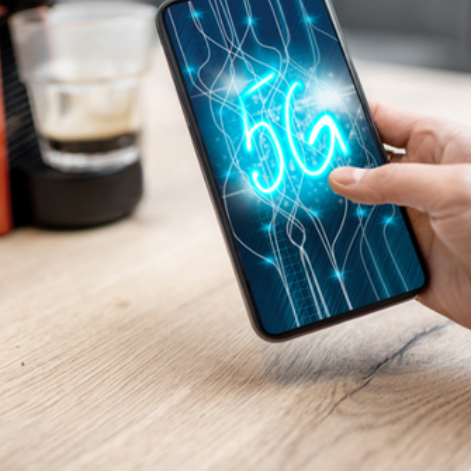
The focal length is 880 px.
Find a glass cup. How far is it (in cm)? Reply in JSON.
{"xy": [85, 80], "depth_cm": 47.1}
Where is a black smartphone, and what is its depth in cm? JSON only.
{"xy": [286, 152], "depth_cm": 37.1}
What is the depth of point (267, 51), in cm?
37.6
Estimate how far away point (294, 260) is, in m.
0.360
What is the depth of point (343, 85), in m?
0.387
